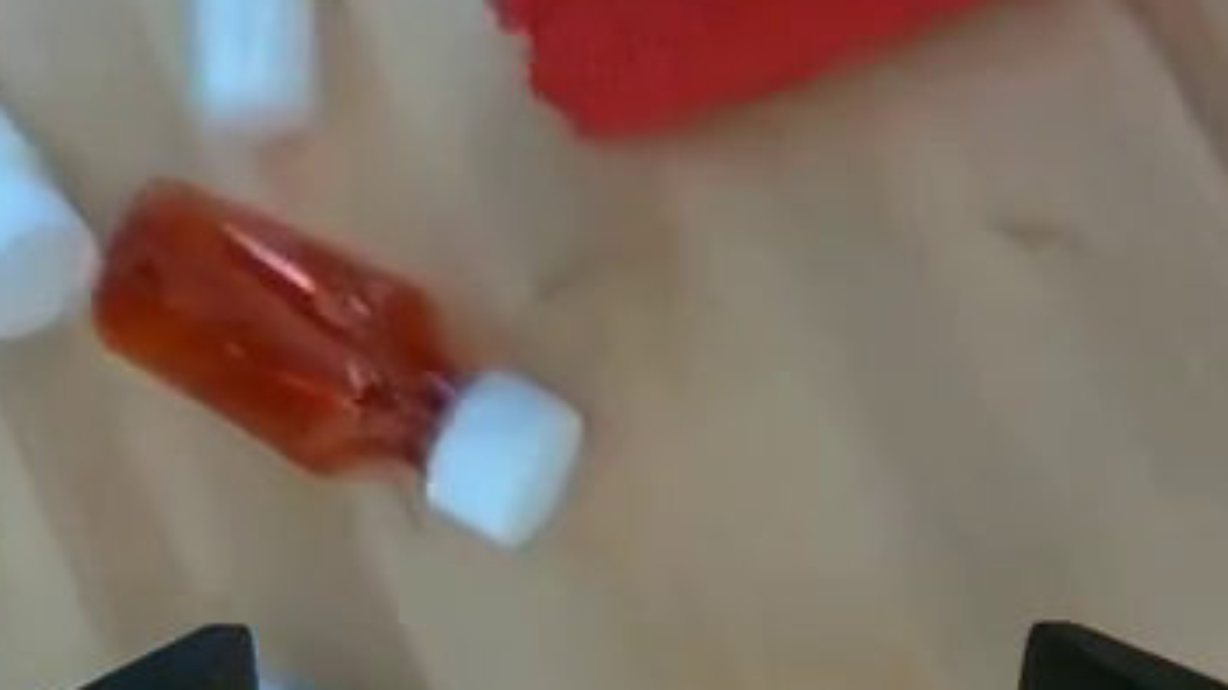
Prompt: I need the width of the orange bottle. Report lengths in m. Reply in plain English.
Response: The width across the orange bottle works out to 0.040 m.

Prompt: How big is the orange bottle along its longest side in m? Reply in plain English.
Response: Physically, the orange bottle is about 0.104 m in length.

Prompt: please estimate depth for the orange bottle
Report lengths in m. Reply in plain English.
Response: Looking through the camera, the orange bottle is about 0.222 m away.

